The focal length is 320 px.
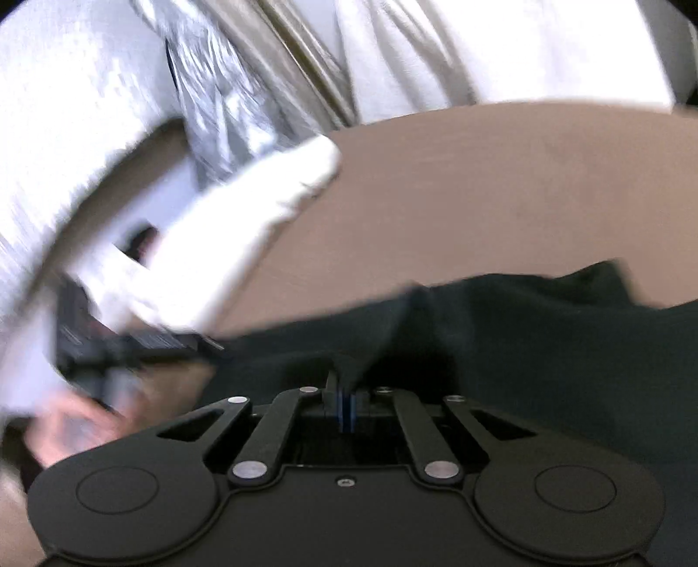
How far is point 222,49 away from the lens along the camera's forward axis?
0.839m

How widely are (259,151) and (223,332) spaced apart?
853 millimetres

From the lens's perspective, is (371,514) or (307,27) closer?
(371,514)

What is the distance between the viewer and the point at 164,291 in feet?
1.437

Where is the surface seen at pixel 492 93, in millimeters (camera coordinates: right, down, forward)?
(297, -416, 501)

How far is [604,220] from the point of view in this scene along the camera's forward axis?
0.678 ft

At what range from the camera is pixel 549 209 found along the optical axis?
248 millimetres

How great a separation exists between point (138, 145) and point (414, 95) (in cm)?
76.2

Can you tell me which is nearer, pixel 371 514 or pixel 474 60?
pixel 371 514

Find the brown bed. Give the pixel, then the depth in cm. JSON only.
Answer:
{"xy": [480, 196], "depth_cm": 31.1}

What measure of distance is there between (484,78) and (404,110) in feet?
0.832

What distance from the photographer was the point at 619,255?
0.595 ft

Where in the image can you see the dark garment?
[523,349]

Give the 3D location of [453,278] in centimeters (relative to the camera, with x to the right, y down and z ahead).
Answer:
(9.2, -2.2, 25.8)

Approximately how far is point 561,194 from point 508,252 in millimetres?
97

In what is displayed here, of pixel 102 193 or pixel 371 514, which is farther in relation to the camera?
pixel 102 193

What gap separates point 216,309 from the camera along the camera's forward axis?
16.69 inches

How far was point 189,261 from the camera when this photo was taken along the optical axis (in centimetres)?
44.8

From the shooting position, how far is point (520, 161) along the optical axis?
314 mm
